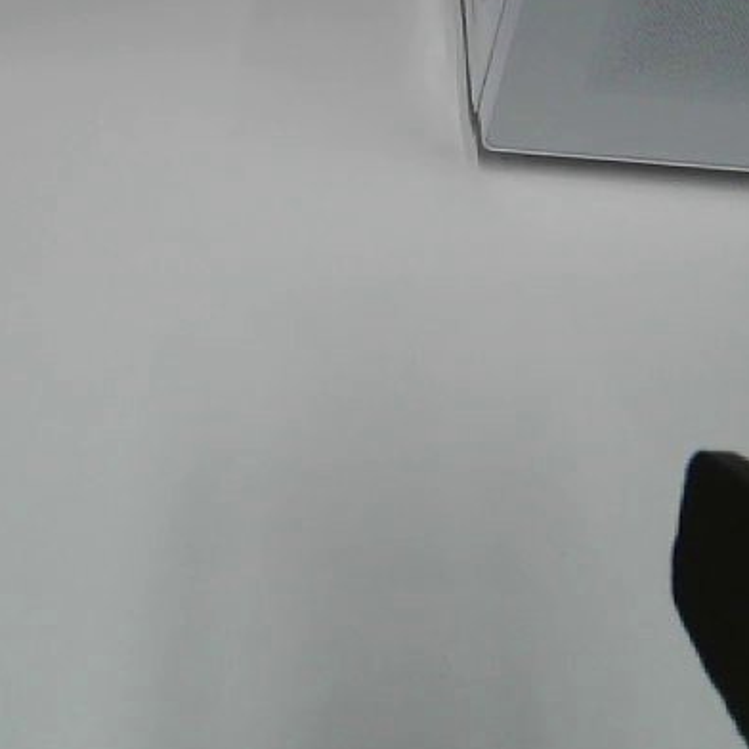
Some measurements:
Looking down the gripper's axis, the fingertips are behind the microwave located at (706, 16) by 13.9 inches.
The microwave located at (706, 16) lies to the gripper's right.
In the end effector frame, the vertical misalignment between the approach axis and the microwave located at (706, 16) is 1.1 inches up.
